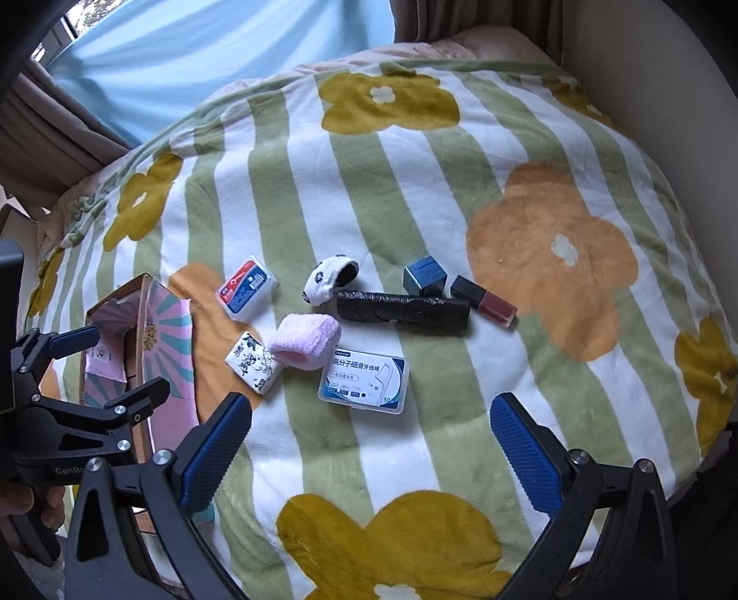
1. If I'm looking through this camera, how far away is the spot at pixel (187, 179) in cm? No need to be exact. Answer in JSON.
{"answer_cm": 36}
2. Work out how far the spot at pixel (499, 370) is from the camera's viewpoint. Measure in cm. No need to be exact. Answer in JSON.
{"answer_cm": 25}
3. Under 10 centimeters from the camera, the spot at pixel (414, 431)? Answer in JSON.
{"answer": false}
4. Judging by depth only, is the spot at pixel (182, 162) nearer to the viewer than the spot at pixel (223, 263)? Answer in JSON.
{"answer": false}
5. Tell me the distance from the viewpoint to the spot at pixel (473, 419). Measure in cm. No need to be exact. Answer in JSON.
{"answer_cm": 24}
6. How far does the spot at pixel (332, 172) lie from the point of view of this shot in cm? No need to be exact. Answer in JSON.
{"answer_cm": 32}
